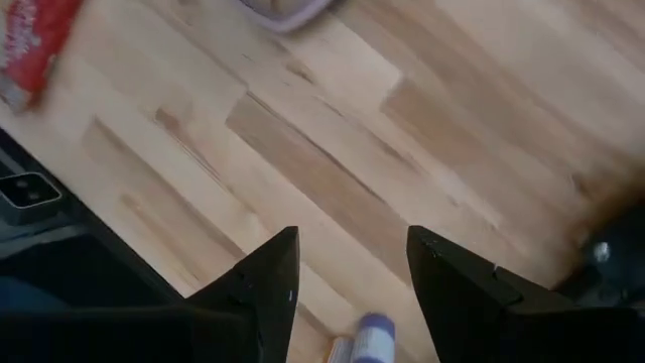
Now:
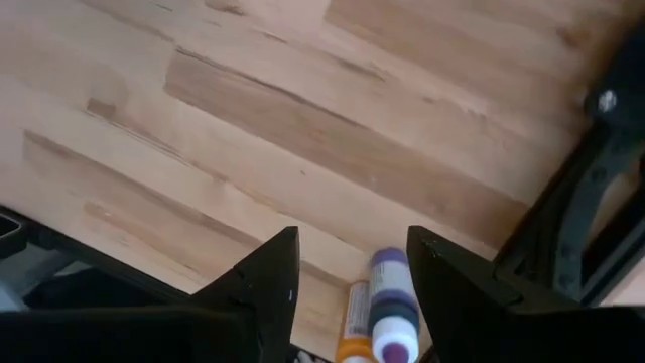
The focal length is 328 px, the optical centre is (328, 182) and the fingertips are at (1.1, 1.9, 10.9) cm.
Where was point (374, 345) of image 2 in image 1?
out of view
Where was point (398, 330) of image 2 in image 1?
out of view
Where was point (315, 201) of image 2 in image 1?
[325, 252]
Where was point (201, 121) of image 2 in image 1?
[248, 156]
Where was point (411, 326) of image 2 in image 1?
out of view
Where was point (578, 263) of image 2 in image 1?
out of view
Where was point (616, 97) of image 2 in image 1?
[609, 252]
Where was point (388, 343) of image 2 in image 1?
out of view
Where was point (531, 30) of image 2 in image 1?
[551, 170]
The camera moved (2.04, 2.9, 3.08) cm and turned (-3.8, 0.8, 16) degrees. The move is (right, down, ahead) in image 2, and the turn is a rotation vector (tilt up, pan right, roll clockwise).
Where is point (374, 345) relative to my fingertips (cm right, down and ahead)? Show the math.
In image 1: out of view, so can't triangulate
Estimated depth ~ 19.7 cm
Right of the camera = (x - centre x) * depth / focal length = (374 - 328) * 19.7 / 328 = 2.8 cm
Down from the camera = (y - centre y) * depth / focal length = (345 - 182) * 19.7 / 328 = 9.8 cm
From the fingertips = (right, down, depth) - fingertips = (2.8, 9.8, 19.7) - (1.1, 1.9, 10.9) = (1.7, 7.9, 8.8) cm
Would closing now pinch that exact spot? no
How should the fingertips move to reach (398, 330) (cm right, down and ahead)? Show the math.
In image 1: out of view, so can't triangulate
Estimated depth ~ 19.4 cm
Right of the camera = (x - centre x) * depth / focal length = (398 - 328) * 19.4 / 328 = 4.1 cm
Down from the camera = (y - centre y) * depth / focal length = (330 - 182) * 19.4 / 328 = 8.8 cm
From the fingertips = (right, down, depth) - fingertips = (4.1, 8.8, 19.4) - (1.1, 1.9, 10.9) = (3.0, 6.9, 8.5) cm
Would closing now pinch that exact spot? no
